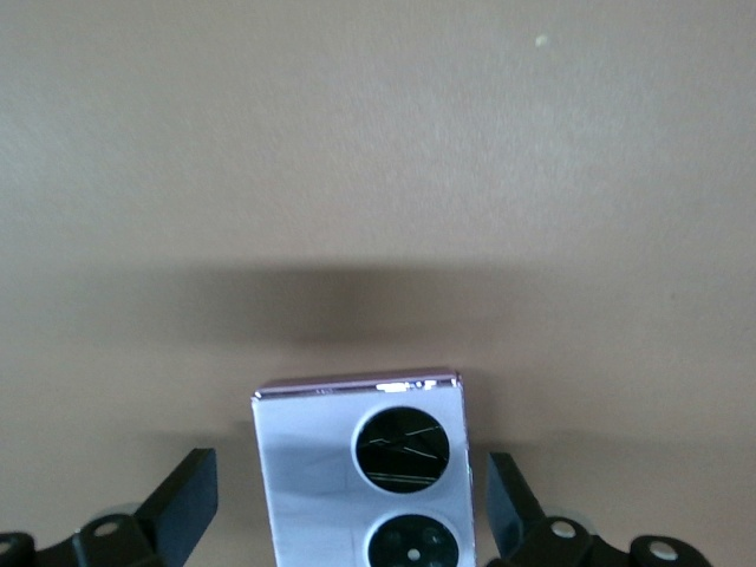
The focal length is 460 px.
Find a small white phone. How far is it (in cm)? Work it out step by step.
Position in the image: (363, 451)
Edges: (265, 482), (467, 466)
Size in the image = √((467 - 265)² + (482 - 466)²) = 203 px
Actual size ≈ 7.1 cm
Distance = focal length · actual size / size in the image = 460 · 7.1 / 203 = 16.1 cm
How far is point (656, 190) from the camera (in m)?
0.153
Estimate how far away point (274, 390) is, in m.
0.161
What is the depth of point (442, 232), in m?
0.159
